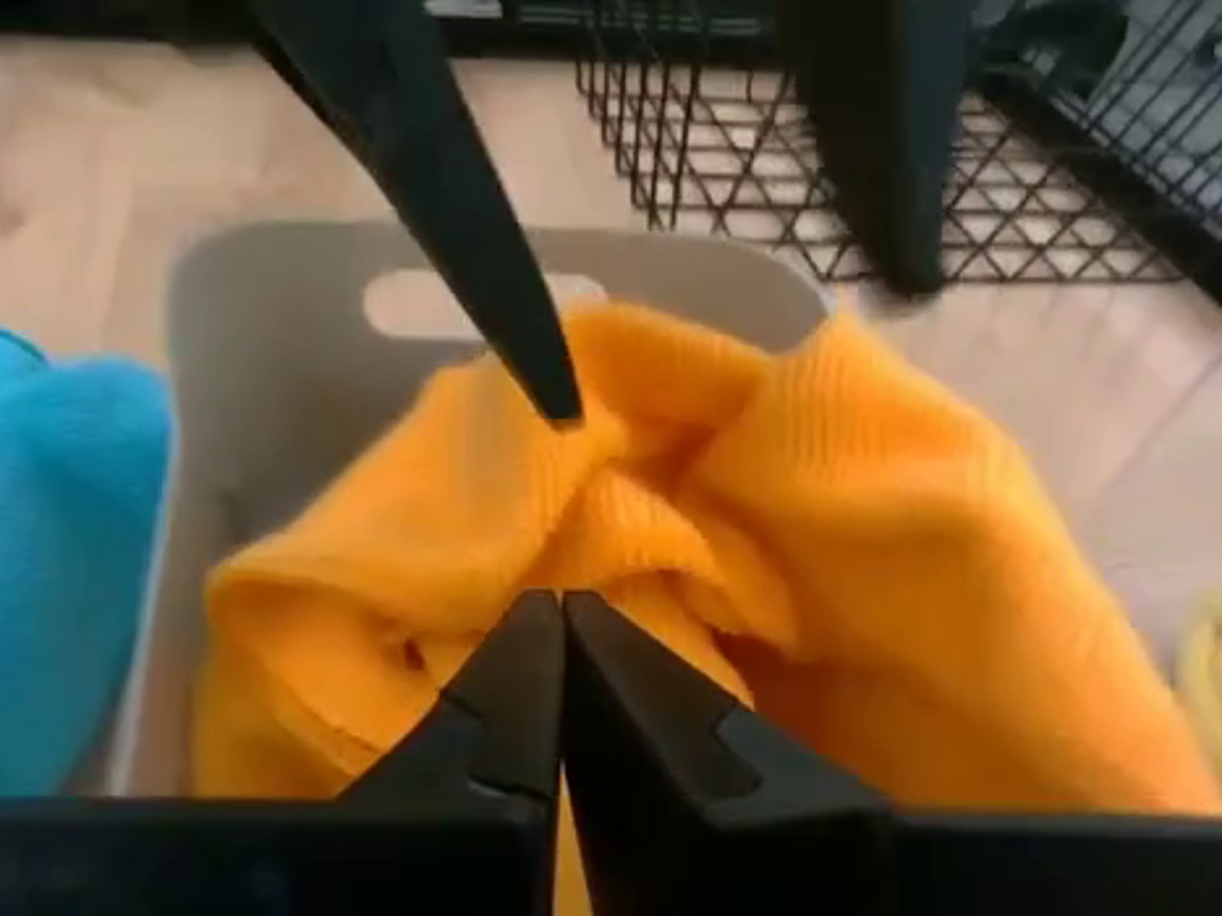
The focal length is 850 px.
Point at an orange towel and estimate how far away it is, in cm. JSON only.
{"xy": [791, 509], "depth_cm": 13.5}
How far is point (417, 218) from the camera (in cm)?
9.0
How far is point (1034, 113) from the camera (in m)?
0.44
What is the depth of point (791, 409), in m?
0.14
